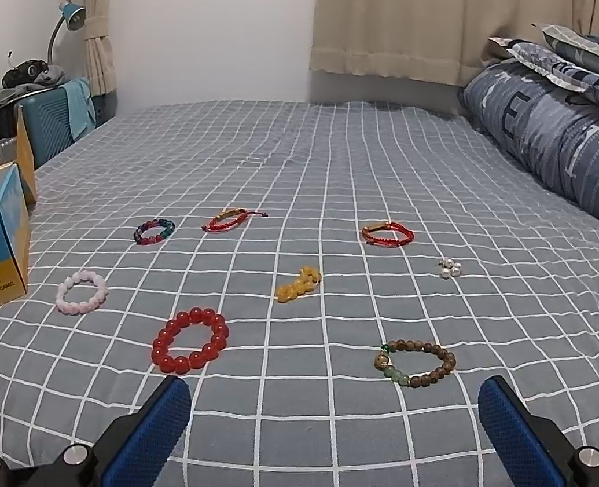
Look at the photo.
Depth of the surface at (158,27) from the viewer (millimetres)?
That's 1188 millimetres.

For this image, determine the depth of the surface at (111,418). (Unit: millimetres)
Around 219 millimetres.

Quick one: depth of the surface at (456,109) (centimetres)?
127.9 centimetres from the camera.

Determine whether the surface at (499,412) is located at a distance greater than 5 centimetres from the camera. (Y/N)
Y.

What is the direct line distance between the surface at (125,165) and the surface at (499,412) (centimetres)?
About 96.8 centimetres apart.

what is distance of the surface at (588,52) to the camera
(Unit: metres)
Around 0.635 metres.

